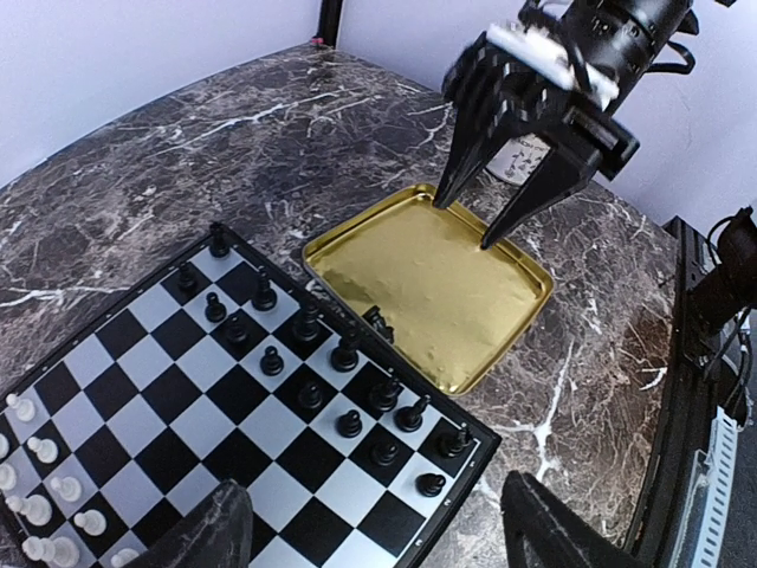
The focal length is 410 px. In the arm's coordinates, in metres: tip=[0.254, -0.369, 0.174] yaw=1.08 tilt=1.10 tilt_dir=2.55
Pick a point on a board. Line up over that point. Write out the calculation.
Board: at (156, 411)
Where the gripper would land: (330, 534)
Offset right in the image ≈ -0.115 m
Offset up in the image ≈ 0.065 m
Image right, in the arm's axes = (cos(yaw), sin(yaw)) = (cos(1.08), sin(1.08)) = (0.471, 0.882)
Image up, in the arm's axes = (-sin(yaw), cos(yaw)) = (-0.882, 0.471)
Move = offset right × image right + offset up × image up = -0.115 × (0.471, 0.882) + 0.065 × (-0.882, 0.471) = (-0.111, -0.071) m
New position = tip + move = (0.254, -0.369) + (-0.111, -0.071) = (0.143, -0.440) m
Length of the move = √((-0.111)² + (-0.071)²) = 0.132 m
Lined up to begin with (within 0.02 m)? 0.132 ≥ 0.02, so no
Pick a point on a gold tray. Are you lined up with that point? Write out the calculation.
Gold tray: at (458, 302)
Where the gripper would land: (330, 534)
Offset right in the image ≈ 0.103 m
Offset up in the image ≈ 0.185 m
Image right, in the arm's axes = (cos(yaw), sin(yaw)) = (cos(1.08), sin(1.08)) = (0.471, 0.882)
Image up, in the arm's axes = (-sin(yaw), cos(yaw)) = (-0.882, 0.471)
Move = offset right × image right + offset up × image up = 0.103 × (0.471, 0.882) + 0.185 × (-0.882, 0.471) = (-0.115, 0.178) m
New position = tip + move = (0.254, -0.369) + (-0.115, 0.178) = (0.139, -0.191) m
Length of the move = √((-0.115)² + 0.178²) = 0.212 m
Lined up (within 0.02 m)? 0.212 ≥ 0.02, so no
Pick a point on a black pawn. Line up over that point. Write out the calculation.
Black pawn: at (272, 363)
Where the gripper would land: (330, 534)
Offset right in the image ≈ -0.041 m
Offset up in the image ≈ 0.104 m
Image right, in the arm's axes = (cos(yaw), sin(yaw)) = (cos(1.08), sin(1.08)) = (0.471, 0.882)
Image up, in the arm's axes = (-sin(yaw), cos(yaw)) = (-0.882, 0.471)
Move = offset right × image right + offset up × image up = -0.041 × (0.471, 0.882) + 0.104 × (-0.882, 0.471) = (-0.111, 0.013) m
New position = tip + move = (0.254, -0.369) + (-0.111, 0.013) = (0.143, -0.356) m
Length of the move = √((-0.111)² + 0.013²) = 0.112 m
Lined up to begin with (within 0.02 m)? 0.112 ≥ 0.02, so no
